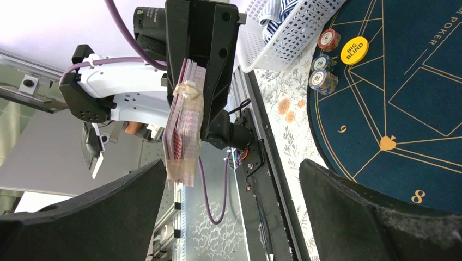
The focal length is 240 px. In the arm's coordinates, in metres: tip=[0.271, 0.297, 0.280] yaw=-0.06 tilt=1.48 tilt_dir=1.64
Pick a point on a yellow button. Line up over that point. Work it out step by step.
Yellow button: at (355, 49)
Going straight down, the gripper lands at: (424, 212)
Gap right in the picture ≈ -0.001 m
Gap up in the picture ≈ 0.278 m
Picture right, in the arm's axes = (cos(yaw), sin(yaw)) = (cos(-0.06), sin(-0.06)) = (0.998, -0.060)
Picture up, in the arm's axes = (-sin(yaw), cos(yaw)) = (0.060, 0.998)
Move = gap right × picture right + gap up × picture up = -0.001 × (0.998, -0.060) + 0.278 × (0.060, 0.998) = (0.016, 0.278) m
Goal = tip + move = (0.271, 0.297) + (0.016, 0.278) = (0.287, 0.575) m
Length of the move = √(0.016² + 0.278²) = 0.278 m
Already lined up (within 0.02 m)? 0.278 ≥ 0.02, so no
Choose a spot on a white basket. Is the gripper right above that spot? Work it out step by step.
White basket: at (272, 56)
Going straight down, the gripper lands at: (424, 212)
Gap right in the picture ≈ -0.140 m
Gap up in the picture ≈ 0.352 m
Picture right, in the arm's axes = (cos(yaw), sin(yaw)) = (cos(-0.06), sin(-0.06)) = (0.998, -0.060)
Picture up, in the arm's axes = (-sin(yaw), cos(yaw)) = (0.060, 0.998)
Move = gap right × picture right + gap up × picture up = -0.140 × (0.998, -0.060) + 0.352 × (0.060, 0.998) = (-0.119, 0.360) m
Goal = tip + move = (0.271, 0.297) + (-0.119, 0.360) = (0.152, 0.657) m
Length of the move = √((-0.119)² + 0.360²) = 0.379 m
Lined up (within 0.02 m)? 0.379 ≥ 0.02, so no
